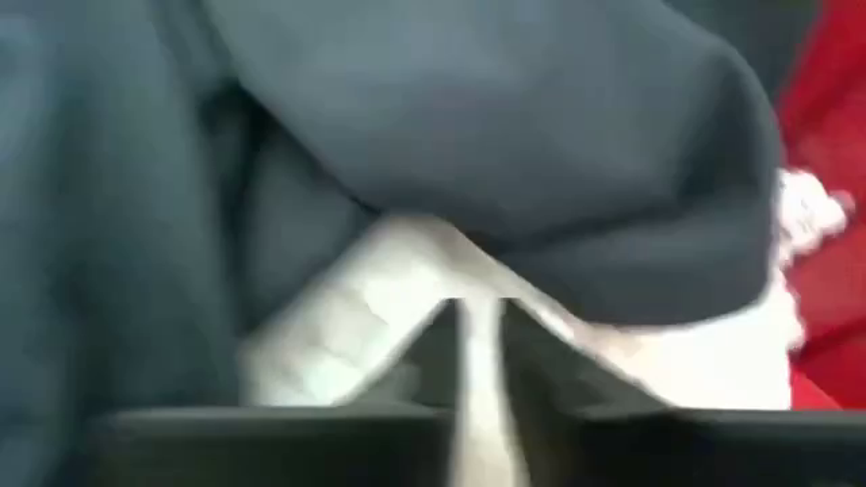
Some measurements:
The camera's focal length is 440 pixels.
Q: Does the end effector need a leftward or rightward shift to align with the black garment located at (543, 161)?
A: right
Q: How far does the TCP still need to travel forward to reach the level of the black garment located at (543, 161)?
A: 1.0 centimeters
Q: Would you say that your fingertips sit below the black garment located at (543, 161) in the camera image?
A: yes
